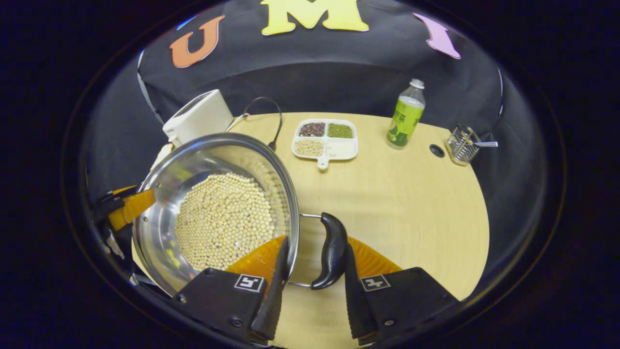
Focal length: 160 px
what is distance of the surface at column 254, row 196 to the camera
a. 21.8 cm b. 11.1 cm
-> a
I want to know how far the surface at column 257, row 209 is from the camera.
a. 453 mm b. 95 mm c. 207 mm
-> c
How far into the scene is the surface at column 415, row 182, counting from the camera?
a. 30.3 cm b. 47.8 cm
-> a
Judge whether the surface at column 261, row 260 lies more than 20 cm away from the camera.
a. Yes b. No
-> b
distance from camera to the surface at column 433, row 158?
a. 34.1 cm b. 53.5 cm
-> a
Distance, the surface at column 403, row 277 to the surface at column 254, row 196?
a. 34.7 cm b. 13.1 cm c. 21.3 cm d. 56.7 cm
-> c
